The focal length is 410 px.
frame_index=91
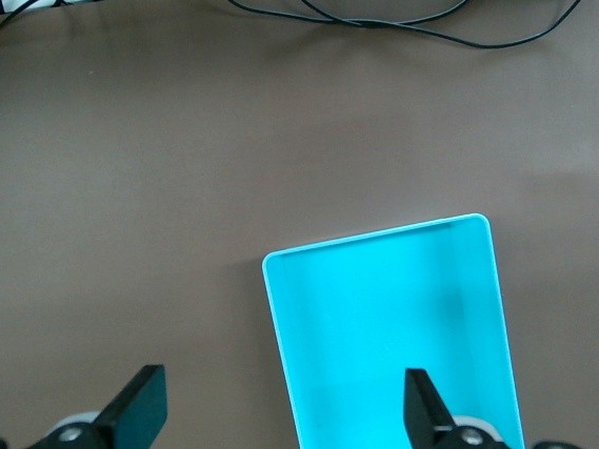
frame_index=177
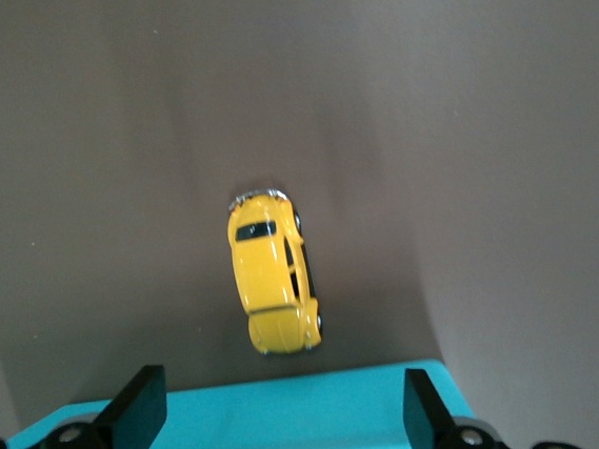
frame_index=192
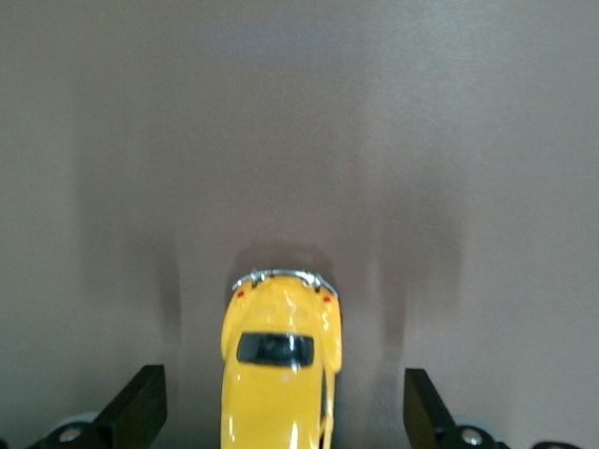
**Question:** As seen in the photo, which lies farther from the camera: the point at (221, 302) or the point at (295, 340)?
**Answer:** the point at (221, 302)

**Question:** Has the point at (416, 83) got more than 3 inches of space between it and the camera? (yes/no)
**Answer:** yes

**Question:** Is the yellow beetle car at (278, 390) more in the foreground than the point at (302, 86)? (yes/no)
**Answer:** yes

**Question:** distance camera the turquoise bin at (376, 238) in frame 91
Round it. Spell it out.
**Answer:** twenty inches

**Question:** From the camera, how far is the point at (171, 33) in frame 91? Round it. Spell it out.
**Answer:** twenty inches

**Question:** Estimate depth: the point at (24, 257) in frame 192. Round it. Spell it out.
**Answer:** seven inches

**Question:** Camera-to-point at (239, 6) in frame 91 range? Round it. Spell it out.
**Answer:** twenty inches

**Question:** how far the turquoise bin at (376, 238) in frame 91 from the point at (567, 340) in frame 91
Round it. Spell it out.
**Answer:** eleven inches

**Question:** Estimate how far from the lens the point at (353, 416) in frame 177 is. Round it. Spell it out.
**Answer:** eight inches

